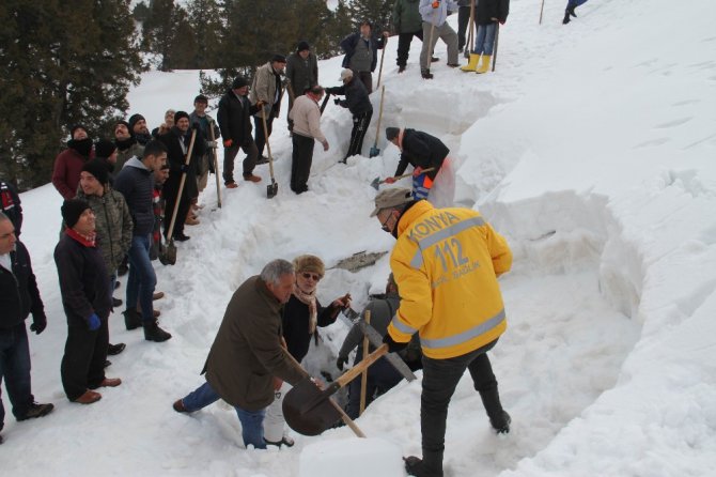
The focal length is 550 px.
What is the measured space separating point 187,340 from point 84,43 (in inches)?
476

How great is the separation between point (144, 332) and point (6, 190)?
5.87 ft

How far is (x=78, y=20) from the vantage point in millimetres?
13852

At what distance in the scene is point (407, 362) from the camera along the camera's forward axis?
5.29 m

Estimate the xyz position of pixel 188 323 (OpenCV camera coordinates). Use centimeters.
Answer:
(-175, 88, 563)

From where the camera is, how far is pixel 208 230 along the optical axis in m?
7.25

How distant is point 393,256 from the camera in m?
2.85

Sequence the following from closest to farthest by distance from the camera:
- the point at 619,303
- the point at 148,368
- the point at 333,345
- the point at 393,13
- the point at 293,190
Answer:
the point at 619,303 < the point at 148,368 < the point at 333,345 < the point at 293,190 < the point at 393,13

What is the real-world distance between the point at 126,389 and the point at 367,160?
17.7ft

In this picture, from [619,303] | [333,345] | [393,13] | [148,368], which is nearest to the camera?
[619,303]

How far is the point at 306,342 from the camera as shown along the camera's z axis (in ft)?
14.1

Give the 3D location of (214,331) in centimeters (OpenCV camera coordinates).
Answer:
(-153, 98, 579)

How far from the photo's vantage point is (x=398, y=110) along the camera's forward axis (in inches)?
365

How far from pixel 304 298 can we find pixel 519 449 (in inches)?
70.7

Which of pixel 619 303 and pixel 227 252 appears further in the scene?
pixel 227 252

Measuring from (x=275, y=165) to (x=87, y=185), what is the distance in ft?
14.1

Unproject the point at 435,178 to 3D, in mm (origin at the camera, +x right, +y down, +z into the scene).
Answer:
(1018, -793, 7168)

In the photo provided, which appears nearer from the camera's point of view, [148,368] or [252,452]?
[252,452]

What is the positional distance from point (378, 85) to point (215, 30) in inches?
394

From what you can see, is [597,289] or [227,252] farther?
[227,252]

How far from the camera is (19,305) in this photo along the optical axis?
12.6ft

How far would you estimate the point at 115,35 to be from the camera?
1552cm

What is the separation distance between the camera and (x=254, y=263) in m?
7.53
